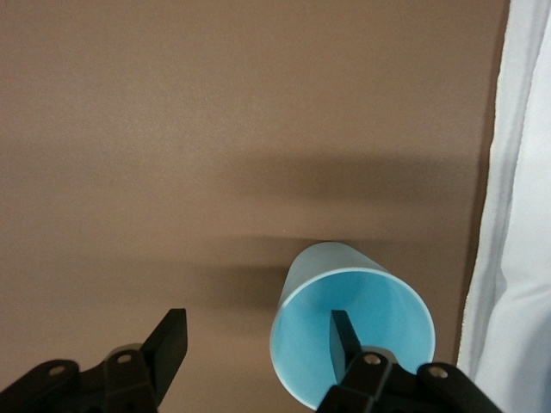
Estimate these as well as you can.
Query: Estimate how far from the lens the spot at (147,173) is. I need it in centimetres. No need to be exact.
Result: approximately 22 centimetres
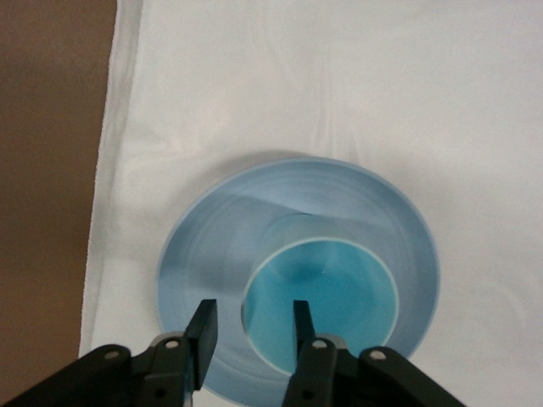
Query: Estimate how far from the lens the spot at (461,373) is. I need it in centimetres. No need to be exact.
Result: approximately 29 centimetres
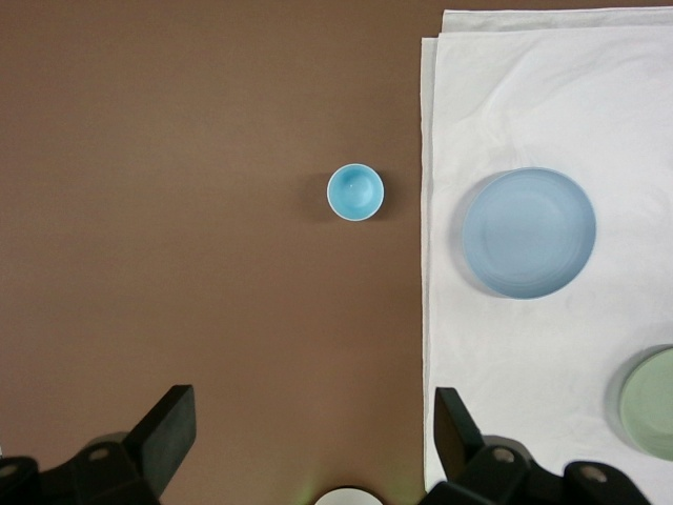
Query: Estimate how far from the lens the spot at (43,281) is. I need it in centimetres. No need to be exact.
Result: approximately 68 centimetres
